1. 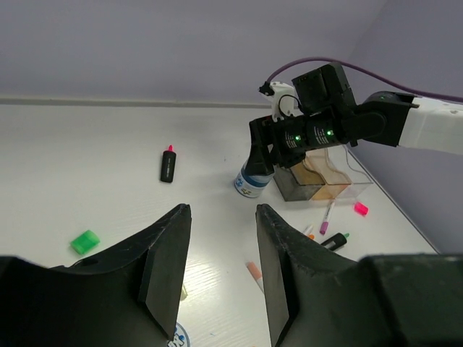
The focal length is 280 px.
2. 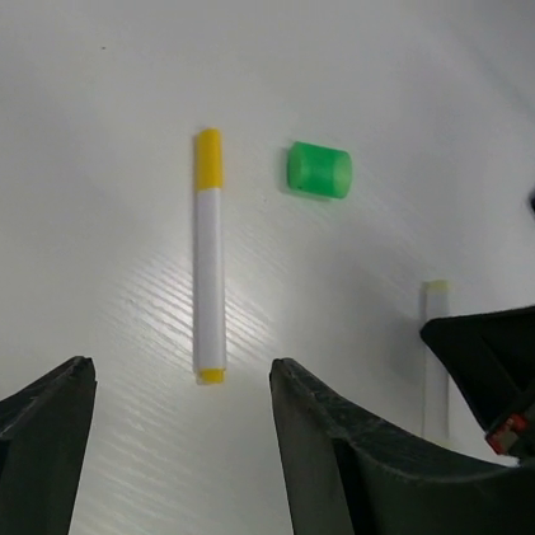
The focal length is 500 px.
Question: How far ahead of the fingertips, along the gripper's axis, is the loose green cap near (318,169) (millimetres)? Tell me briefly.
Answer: Around 135 millimetres forward.

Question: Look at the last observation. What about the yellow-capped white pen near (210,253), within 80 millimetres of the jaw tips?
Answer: no

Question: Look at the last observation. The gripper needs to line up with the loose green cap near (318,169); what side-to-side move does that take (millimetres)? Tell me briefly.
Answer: Approximately 67 millimetres to the right.

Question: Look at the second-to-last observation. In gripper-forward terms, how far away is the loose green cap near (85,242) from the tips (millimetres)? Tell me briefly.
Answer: About 101 millimetres, forward only.

